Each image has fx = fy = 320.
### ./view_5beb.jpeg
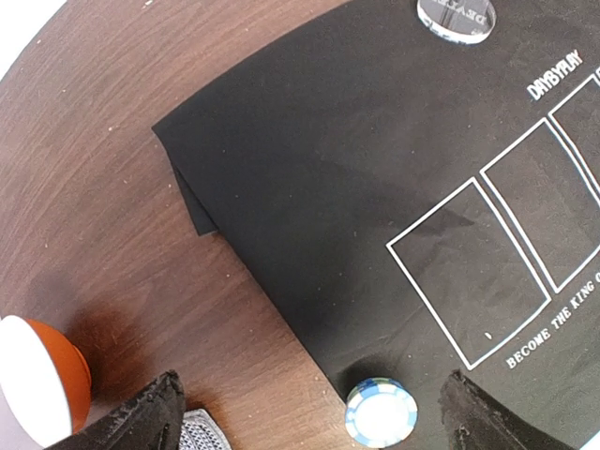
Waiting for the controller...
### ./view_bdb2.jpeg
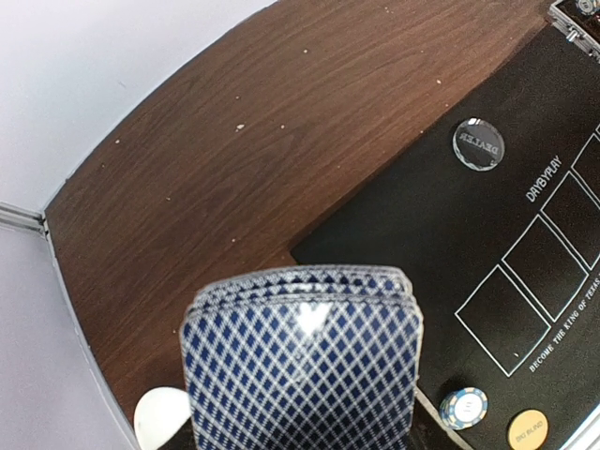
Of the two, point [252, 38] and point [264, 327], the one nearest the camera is point [264, 327].
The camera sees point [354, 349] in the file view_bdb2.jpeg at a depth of 2.6 inches.
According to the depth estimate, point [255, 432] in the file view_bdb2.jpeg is 2.4 inches from the camera.
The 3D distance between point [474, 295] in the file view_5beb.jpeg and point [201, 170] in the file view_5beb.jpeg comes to 7.2 inches.
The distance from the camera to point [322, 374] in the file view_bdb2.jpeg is 2.5 inches.
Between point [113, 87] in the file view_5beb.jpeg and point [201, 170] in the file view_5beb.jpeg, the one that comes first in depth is point [201, 170] in the file view_5beb.jpeg.
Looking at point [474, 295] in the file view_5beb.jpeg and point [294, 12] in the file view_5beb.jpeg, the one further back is point [294, 12] in the file view_5beb.jpeg.
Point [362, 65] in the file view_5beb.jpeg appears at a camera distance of 7.3 inches.
